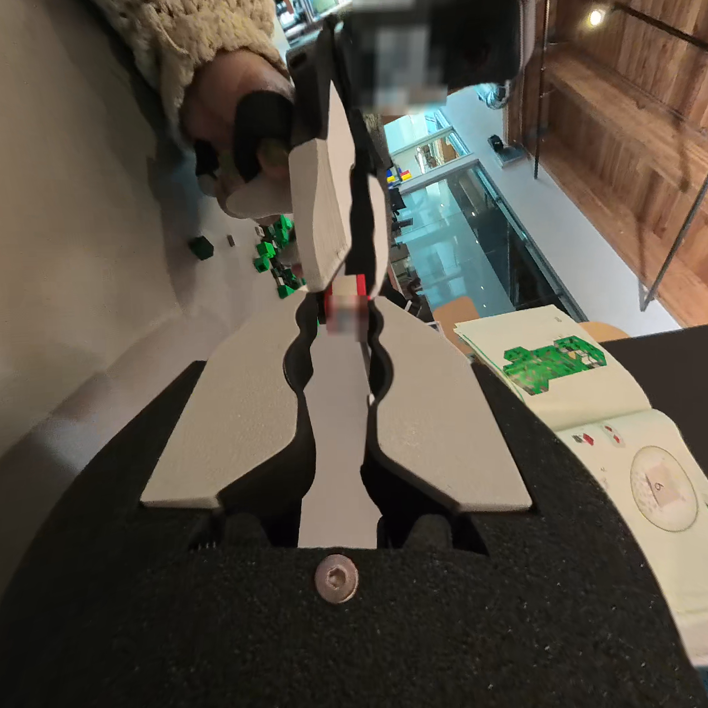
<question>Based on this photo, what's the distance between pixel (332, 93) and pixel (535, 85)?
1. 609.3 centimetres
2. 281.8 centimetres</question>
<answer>1. 609.3 centimetres</answer>
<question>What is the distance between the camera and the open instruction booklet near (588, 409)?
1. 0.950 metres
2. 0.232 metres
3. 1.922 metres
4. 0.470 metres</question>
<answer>4. 0.470 metres</answer>
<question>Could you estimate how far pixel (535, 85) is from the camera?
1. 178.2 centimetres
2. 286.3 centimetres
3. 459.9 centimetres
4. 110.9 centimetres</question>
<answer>3. 459.9 centimetres</answer>
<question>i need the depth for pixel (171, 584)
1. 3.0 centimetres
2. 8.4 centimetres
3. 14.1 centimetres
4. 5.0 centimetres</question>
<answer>4. 5.0 centimetres</answer>
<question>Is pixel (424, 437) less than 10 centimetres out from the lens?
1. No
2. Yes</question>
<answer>2. Yes</answer>
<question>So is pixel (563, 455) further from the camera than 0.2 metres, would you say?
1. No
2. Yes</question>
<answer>1. No</answer>
